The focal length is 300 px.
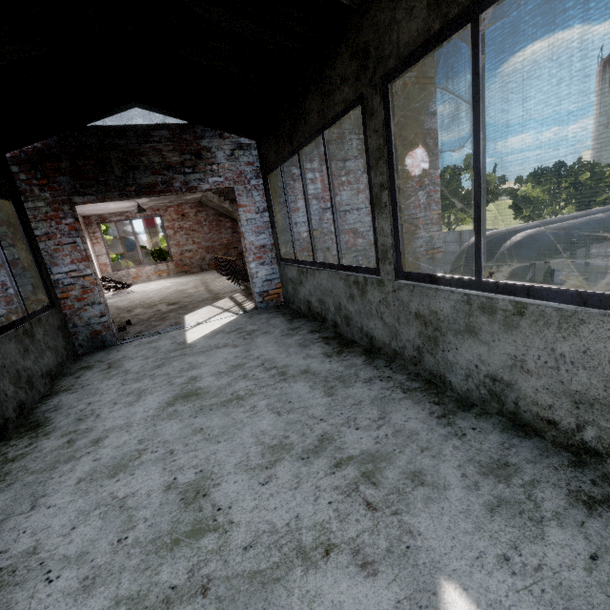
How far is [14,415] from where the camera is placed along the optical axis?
290cm

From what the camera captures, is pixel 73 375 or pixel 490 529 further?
pixel 73 375

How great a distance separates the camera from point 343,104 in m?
2.72

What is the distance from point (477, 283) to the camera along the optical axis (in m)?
1.94

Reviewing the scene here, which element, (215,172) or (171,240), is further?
(171,240)

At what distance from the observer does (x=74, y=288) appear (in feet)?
15.1

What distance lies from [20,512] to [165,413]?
1015 millimetres

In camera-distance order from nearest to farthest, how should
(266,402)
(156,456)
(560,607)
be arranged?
(560,607) → (156,456) → (266,402)

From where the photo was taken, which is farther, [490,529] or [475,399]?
[475,399]

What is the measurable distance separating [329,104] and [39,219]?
4.26 metres

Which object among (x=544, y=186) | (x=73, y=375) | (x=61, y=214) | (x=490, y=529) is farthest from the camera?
(x=544, y=186)

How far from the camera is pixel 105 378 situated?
364cm

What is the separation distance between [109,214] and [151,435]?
13.9 m

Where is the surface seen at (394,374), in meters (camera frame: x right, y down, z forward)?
(0.79, 0.61, 2.71)

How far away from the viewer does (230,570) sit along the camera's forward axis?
1.32 m

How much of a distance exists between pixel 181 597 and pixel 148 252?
33688 millimetres

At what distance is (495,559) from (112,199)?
5.69 meters

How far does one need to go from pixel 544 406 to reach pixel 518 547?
0.78 metres

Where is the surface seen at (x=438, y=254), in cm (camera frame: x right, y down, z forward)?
(317, -121, 721)

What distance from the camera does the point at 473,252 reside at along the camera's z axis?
594cm

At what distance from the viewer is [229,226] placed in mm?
15125

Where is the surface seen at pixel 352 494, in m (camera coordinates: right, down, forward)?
(0.25, 0.99, 1.60)

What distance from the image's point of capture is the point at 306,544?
1381 mm
